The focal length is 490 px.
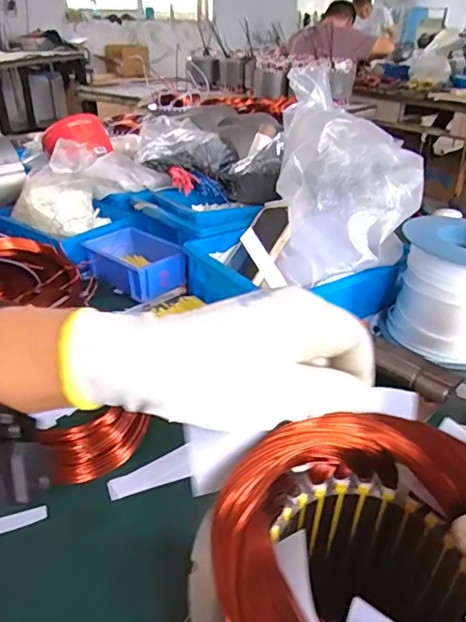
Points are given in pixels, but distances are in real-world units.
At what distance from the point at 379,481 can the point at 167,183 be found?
0.699 m

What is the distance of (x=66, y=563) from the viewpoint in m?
0.372

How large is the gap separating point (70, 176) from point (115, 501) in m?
0.556

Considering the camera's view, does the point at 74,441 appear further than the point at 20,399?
Yes

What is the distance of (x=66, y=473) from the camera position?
1.432ft

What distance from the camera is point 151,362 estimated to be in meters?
0.228

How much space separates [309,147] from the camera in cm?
61.2

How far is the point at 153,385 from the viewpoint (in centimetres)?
22.7

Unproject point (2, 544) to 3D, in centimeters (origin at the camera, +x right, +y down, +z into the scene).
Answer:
(-18.2, 18.4, 38.6)

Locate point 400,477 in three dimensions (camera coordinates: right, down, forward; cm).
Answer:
(8.7, 8.7, 25.5)

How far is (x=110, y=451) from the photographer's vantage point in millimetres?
448

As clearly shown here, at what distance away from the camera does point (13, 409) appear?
0.248 m

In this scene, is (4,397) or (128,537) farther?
(128,537)

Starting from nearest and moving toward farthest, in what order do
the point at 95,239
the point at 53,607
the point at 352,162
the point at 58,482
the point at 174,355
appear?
1. the point at 174,355
2. the point at 53,607
3. the point at 58,482
4. the point at 352,162
5. the point at 95,239

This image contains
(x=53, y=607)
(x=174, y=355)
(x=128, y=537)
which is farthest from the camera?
(x=128, y=537)

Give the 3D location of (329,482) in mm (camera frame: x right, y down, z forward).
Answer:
(50, 89, 253)

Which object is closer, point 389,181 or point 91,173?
point 389,181

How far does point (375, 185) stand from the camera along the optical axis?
58.1 centimetres

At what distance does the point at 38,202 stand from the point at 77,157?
106 mm

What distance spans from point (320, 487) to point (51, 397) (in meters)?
0.145

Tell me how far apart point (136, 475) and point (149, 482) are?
0.014 metres

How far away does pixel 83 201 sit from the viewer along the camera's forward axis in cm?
79.7

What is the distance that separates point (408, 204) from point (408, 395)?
408 millimetres
